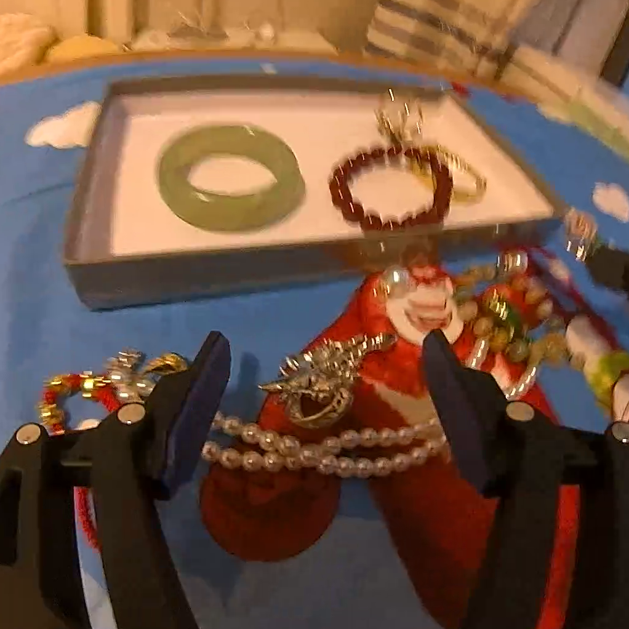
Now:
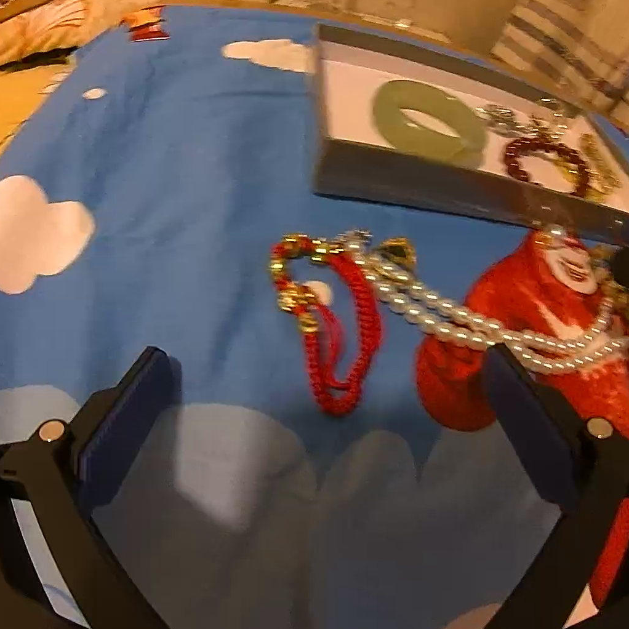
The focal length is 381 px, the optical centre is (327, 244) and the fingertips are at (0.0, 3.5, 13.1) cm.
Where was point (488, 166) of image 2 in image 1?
[307, 209]
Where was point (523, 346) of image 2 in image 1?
[336, 456]
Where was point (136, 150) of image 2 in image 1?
out of view
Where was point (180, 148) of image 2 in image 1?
out of view
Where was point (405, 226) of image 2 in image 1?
[188, 328]
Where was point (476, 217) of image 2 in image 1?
[287, 286]
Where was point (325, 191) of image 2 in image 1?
[97, 306]
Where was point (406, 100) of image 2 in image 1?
[206, 147]
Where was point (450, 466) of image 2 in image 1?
[260, 598]
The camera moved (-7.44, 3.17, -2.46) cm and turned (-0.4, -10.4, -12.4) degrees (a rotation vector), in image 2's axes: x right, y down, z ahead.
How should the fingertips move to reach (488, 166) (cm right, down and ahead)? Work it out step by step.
Match in image 1: (307, 209)
Lens distortion: too large to triangulate
Depth by eye: about 23.6 cm
Right of the camera: about 10.9 cm
Down from the camera: about -5.2 cm
From the fingertips = (right, down, depth) - fingertips = (10.9, -5.2, 23.6) - (0.0, 3.5, 13.1) = (10.9, -8.7, 10.5) cm
Is that point where the fingertips would close? no
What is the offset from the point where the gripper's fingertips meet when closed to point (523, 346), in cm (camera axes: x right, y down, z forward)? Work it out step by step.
Match in image 1: (336, 456)
Lens distortion: too large to triangulate
Depth by eye: about 14.5 cm
Right of the camera: about 8.5 cm
Down from the camera: about 4.4 cm
From the fingertips = (right, down, depth) - fingertips = (8.5, 4.4, 14.5) - (0.0, 3.5, 13.1) = (8.5, 0.9, 1.4) cm
Is that point where the fingertips would close? no
